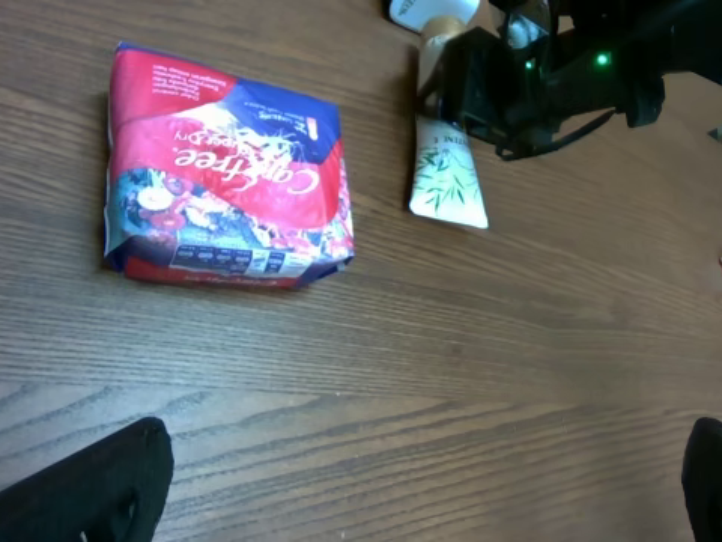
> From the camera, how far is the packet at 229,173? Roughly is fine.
26cm, roughly.
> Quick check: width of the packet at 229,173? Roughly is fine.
13cm
